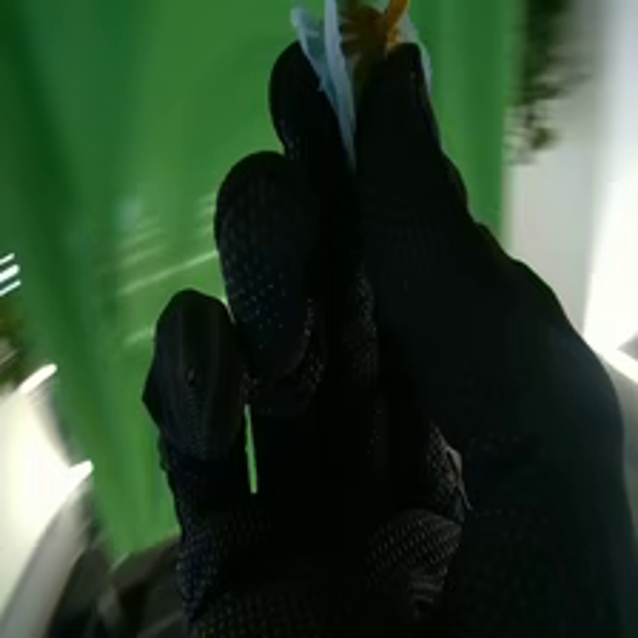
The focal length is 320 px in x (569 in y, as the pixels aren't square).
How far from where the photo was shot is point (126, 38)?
109.1cm

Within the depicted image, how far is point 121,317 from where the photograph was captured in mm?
1247

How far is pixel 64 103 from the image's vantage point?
42.54 inches

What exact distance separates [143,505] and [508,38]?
6.020 ft

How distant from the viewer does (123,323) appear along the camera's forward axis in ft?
4.110

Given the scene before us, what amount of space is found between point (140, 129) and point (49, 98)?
274mm

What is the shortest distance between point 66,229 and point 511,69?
5.581ft

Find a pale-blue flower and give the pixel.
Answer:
(337, 72)

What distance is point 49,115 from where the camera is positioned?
107.3 centimetres

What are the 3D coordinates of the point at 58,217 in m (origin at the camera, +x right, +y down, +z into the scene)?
(-0.932, -0.196, 1.126)

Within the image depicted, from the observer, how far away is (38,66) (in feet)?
3.443

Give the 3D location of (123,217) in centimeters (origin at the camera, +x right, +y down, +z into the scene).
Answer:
(-73.5, -20.6, 118.6)

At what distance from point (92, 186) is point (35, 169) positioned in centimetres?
16.3

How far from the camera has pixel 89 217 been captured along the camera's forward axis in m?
1.156

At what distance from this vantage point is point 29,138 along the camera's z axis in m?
1.065
